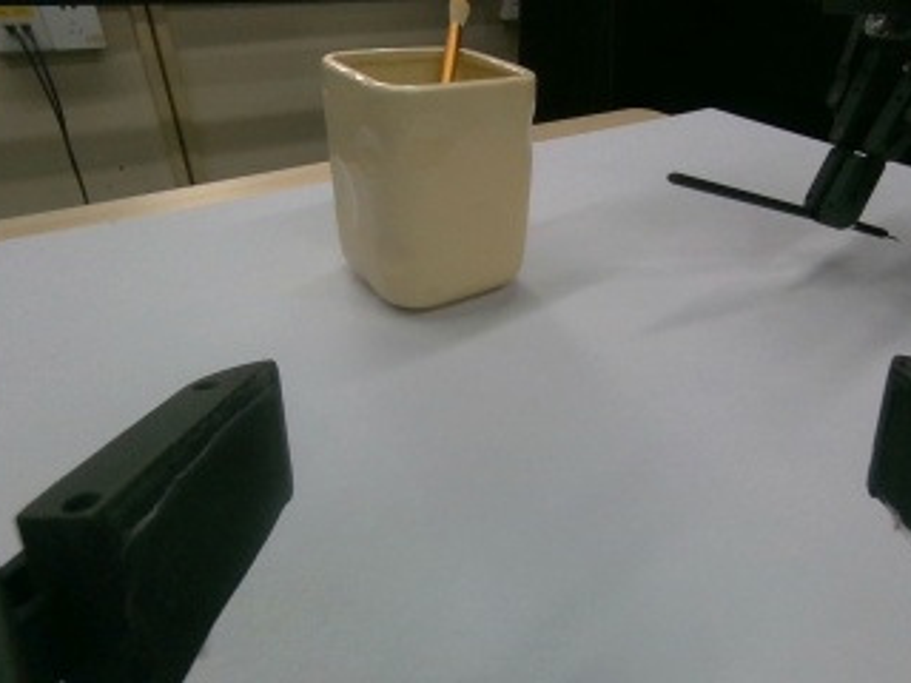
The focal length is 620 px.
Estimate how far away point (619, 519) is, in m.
0.21
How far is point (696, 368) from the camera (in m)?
0.29
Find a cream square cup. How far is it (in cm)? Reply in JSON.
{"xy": [428, 135], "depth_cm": 25.9}
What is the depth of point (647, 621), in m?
0.18
